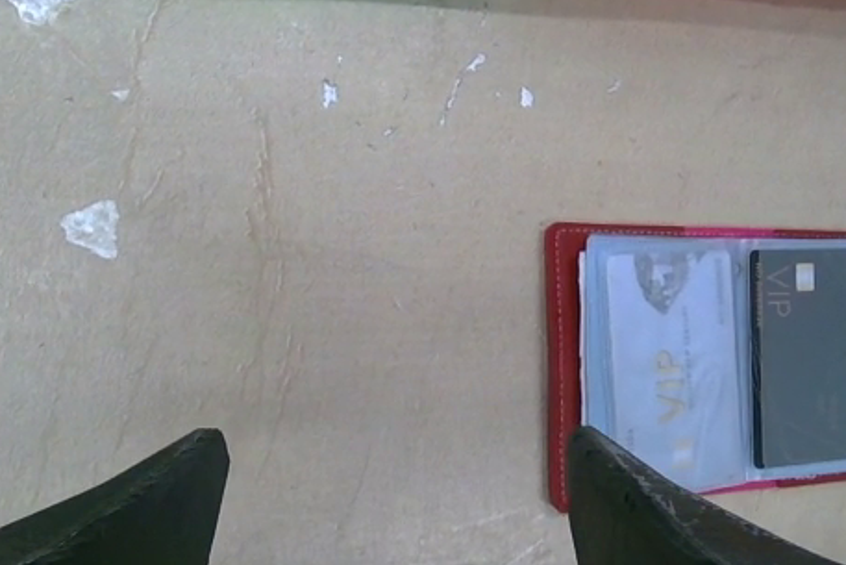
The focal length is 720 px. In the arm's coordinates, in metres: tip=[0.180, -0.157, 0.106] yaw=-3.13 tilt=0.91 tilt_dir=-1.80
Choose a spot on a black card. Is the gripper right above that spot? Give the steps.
Black card: pixel (804, 289)
Spot straight below the gripper: (321, 409)
Gap right in the picture ≈ 0.191 m
Gap up in the picture ≈ 0.043 m
Picture right, in the arm's axes = (cos(yaw), sin(yaw)) = (cos(-3.13), sin(-3.13)) = (-1.000, -0.012)
Picture up, in the arm's axes = (-sin(yaw), cos(yaw)) = (0.012, -1.000)
Move = gap right × picture right + gap up × picture up = 0.191 × (-1.000, -0.012) + 0.043 × (0.012, -1.000) = (-0.190, -0.045) m
Goal = tip + move = (0.180, -0.157) + (-0.190, -0.045) = (-0.010, -0.202) m
Length of the move = √((-0.190)² + (-0.045)²) = 0.195 m
Lined up (within 0.02 m)? 0.195 ≥ 0.02, so no
